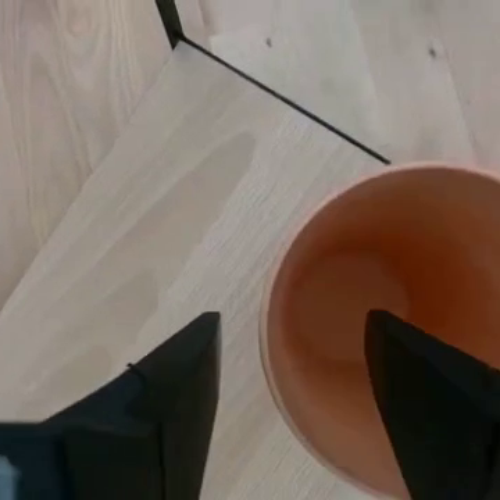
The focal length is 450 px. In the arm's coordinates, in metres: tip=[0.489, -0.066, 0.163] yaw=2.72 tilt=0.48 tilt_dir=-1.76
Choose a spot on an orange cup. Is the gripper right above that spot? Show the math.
Orange cup: at (436, 245)
Spot straight below the gripper: (297, 317)
Error right in the image: about 0.045 m
Error up in the image: about 0.025 m
Image right, in the arm's axes = (cos(yaw), sin(yaw)) = (cos(2.72), sin(2.72)) = (-0.912, 0.409)
Image up, in the arm's axes = (-sin(yaw), cos(yaw)) = (-0.409, -0.912)
Move = error right * image right + error up * image up = 0.045 * (-0.912, 0.409) + 0.025 * (-0.409, -0.912) = (-0.051, -0.004) m
Target = tip + move = (0.489, -0.066) + (-0.051, -0.004) = (0.438, -0.070) m
Distance to move = sqrt((-0.051)^2 + (-0.004)^2) = 0.051 m
Lined up (within 0.02 m)? 0.051 >= 0.02, so no
